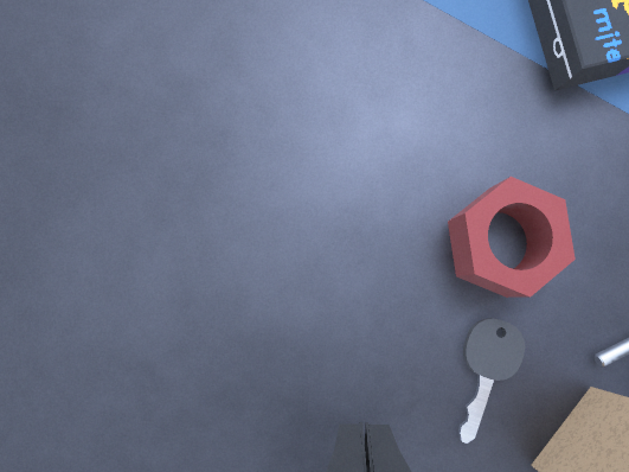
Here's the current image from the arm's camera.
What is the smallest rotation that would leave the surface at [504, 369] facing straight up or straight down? 0°.
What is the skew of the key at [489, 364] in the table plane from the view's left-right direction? 70°.
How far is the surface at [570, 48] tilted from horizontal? 88°.
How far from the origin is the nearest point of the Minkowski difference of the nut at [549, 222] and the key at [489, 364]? 1.0 cm.
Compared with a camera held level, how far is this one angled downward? 82°.
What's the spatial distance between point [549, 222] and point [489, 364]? 5.8 cm.
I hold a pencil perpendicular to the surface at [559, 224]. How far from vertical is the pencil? 0°.
